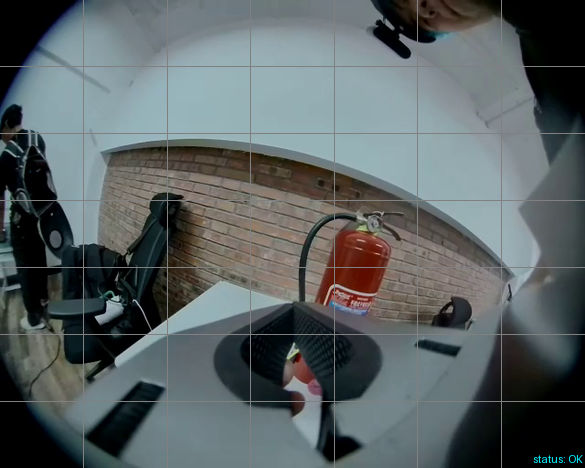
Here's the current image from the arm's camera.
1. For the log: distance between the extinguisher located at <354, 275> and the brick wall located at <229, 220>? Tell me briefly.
It comes to 64.3 centimetres.
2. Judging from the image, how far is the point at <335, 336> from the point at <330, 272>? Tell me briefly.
roughly 23.0 centimetres
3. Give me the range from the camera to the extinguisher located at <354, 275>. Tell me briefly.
Maybe 24.3 centimetres.
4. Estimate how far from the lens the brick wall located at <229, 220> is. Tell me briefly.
The depth is 68.4 centimetres.
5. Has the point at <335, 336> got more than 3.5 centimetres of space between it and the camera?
Yes.
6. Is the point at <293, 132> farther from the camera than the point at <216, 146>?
No.
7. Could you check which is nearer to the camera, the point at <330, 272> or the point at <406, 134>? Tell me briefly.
Looks like the point at <330, 272>.
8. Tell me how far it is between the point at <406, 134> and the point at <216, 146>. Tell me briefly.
I'd say 95.4 centimetres.
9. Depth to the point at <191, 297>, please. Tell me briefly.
Looks like 72.2 centimetres.
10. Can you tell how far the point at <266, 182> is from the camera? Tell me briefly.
About 66.6 centimetres.
